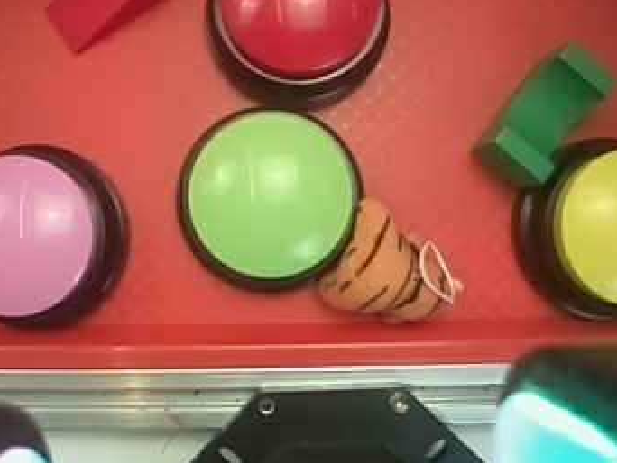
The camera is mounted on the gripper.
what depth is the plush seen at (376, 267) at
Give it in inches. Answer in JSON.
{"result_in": 9.9}
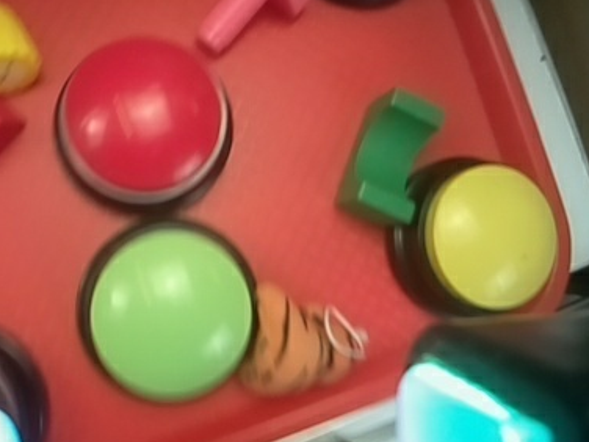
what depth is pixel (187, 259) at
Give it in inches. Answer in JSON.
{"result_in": 8.9}
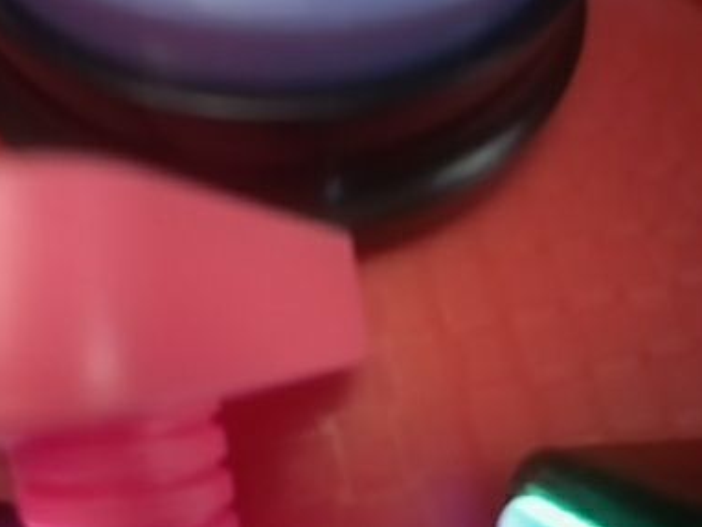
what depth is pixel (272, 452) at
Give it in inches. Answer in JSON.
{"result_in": 2.8}
